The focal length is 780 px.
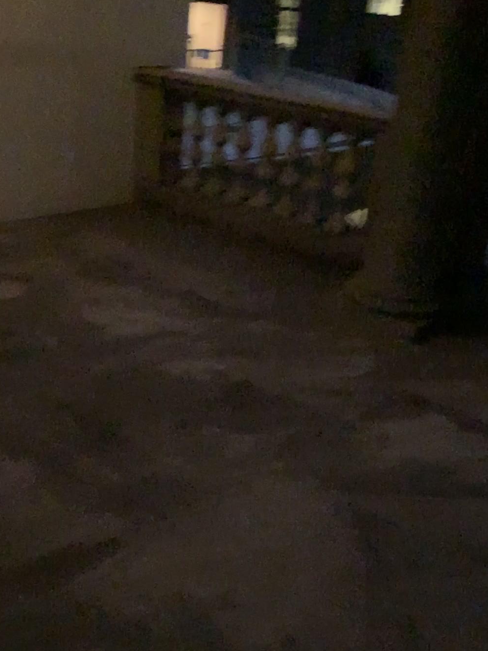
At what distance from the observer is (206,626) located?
203 centimetres

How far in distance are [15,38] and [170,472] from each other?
347 centimetres

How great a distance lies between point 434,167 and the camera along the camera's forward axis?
397 cm

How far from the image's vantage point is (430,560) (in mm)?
2404

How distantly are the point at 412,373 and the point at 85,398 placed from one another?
1566 millimetres

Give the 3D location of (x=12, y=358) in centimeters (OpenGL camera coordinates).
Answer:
(-101, -14, -339)

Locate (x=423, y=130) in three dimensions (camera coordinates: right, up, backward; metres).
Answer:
(0.90, 0.98, -3.98)

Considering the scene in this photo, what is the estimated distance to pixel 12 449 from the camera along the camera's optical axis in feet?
8.86

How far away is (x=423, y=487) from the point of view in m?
2.80

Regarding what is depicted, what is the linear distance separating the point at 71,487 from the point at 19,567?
1.37 feet

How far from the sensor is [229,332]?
3.95 meters

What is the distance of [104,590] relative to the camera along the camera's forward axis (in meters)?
2.12

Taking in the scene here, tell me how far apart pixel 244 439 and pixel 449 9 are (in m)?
2.28

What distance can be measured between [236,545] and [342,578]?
34cm

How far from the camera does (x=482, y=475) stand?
2.91 meters

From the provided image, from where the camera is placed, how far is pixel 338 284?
478cm

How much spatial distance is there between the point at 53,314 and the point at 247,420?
1.33 meters

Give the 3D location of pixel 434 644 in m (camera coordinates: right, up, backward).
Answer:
(0.51, -0.86, -2.06)
